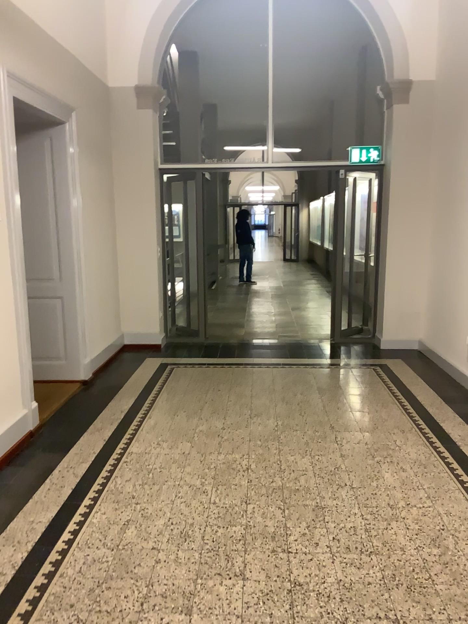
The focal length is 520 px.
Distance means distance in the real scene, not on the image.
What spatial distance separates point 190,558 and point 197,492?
575mm

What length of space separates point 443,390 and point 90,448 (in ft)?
9.64

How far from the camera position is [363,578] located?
2.23 meters

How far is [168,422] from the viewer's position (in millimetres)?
3943

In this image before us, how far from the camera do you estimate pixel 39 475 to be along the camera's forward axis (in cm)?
312

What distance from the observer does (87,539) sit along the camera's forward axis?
251 cm

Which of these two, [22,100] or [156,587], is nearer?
[156,587]

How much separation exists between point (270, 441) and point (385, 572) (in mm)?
1414

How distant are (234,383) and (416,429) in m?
1.74

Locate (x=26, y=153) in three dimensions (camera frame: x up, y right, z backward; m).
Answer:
(1.24, -1.69, -4.26)

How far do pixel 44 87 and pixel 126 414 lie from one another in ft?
8.64

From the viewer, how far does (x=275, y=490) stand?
9.65ft

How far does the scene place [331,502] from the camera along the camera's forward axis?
2811 millimetres

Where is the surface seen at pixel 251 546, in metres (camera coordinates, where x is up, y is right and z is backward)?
(-1.13, 0.08, -2.44)

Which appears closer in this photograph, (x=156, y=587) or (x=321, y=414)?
(x=156, y=587)

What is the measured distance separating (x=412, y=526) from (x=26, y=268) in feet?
12.2

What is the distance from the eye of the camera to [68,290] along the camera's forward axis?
472cm

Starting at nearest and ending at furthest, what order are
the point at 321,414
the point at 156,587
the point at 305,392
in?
the point at 156,587, the point at 321,414, the point at 305,392

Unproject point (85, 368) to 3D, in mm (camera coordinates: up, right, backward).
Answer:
(-594, -1393, -4898)

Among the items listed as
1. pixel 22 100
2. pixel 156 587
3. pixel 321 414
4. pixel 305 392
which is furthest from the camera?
pixel 305 392

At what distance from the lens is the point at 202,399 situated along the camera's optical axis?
4.42 meters

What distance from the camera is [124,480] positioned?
307 centimetres
